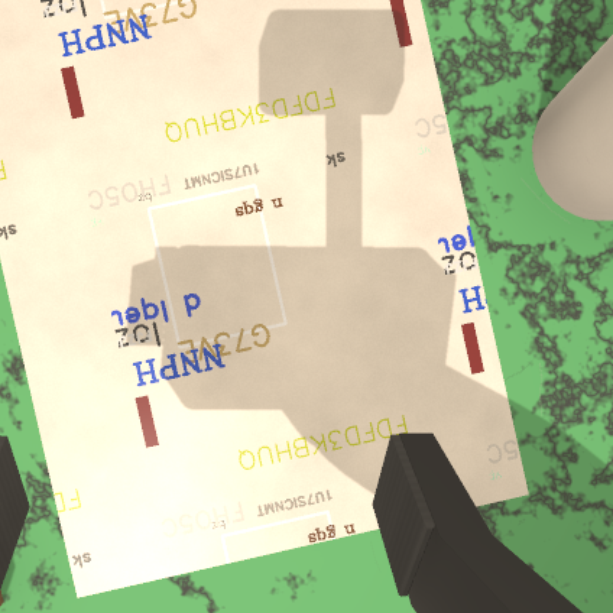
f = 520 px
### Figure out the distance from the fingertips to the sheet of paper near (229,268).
Close to 14 cm.

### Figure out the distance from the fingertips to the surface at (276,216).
Close to 15 cm.

